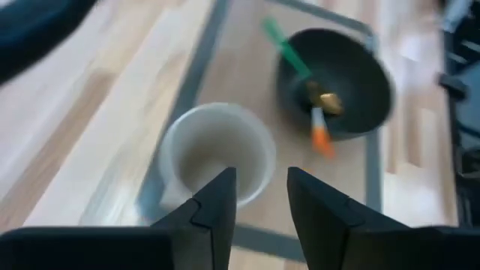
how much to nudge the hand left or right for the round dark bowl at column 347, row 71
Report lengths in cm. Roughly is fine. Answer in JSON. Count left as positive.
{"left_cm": -14}
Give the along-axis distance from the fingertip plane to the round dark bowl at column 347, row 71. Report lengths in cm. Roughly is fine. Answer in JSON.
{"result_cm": 26}
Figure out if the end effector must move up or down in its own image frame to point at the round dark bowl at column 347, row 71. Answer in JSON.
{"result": "up"}
